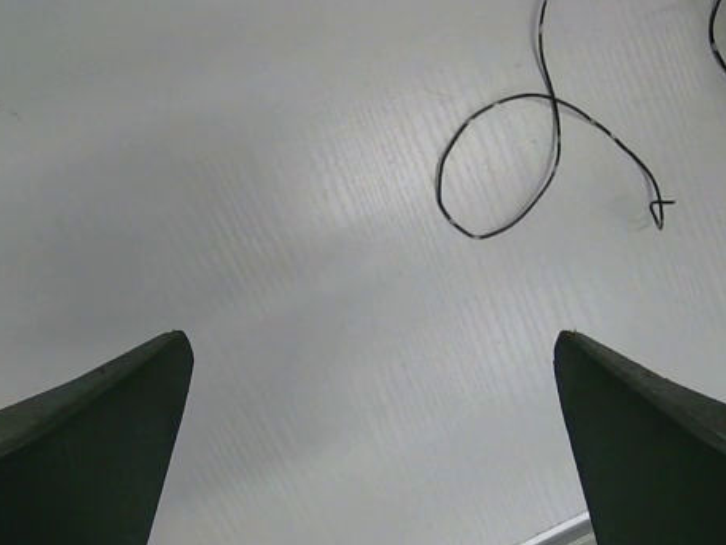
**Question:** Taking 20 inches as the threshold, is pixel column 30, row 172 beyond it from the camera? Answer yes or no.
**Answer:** no

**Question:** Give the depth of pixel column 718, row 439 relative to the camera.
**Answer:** ~3.2 inches

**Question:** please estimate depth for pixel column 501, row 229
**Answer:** ~10.8 inches

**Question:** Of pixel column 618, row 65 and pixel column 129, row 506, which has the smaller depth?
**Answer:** pixel column 129, row 506

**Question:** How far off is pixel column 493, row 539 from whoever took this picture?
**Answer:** ~11.6 inches

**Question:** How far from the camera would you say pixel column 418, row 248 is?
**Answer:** ~10.7 inches

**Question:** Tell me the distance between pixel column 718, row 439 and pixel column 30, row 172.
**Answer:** ~9.9 inches

